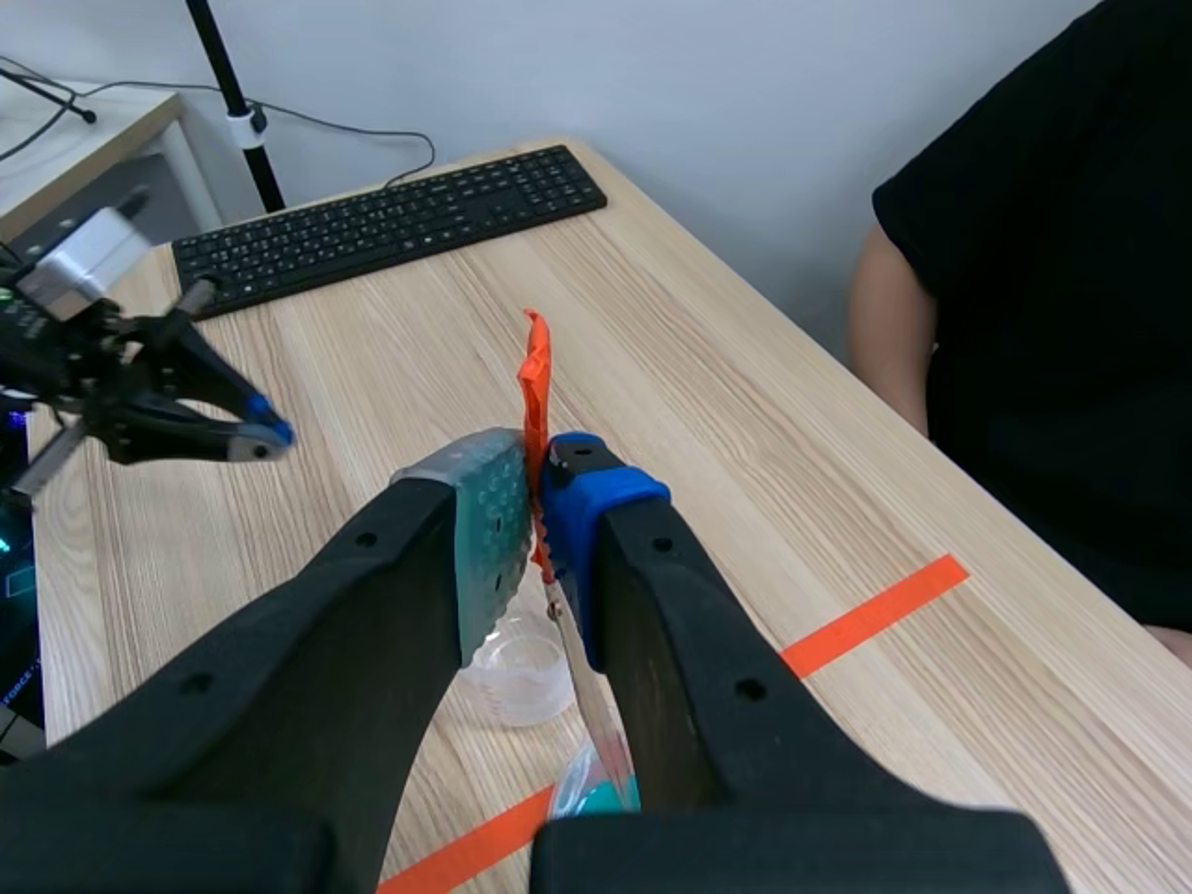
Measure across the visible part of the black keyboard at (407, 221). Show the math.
Real span ≈ 41.7 cm
Edges: (179, 283), (587, 173)
Span in pixels = sqrt((587 - 179)^2 + (283 - 173)^2) = 423 px
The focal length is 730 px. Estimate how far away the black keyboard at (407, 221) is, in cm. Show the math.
Depth = focal length * real span / span in pixels = 730 * 41.7 / 423 = 72.0 cm
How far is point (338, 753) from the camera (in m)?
0.08
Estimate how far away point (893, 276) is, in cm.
71.1
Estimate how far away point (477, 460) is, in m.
0.11
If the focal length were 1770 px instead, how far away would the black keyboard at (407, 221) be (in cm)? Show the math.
Depth = focal length * real span / span in pixels = 1770 * 41.7 / 423 = 174.5 cm
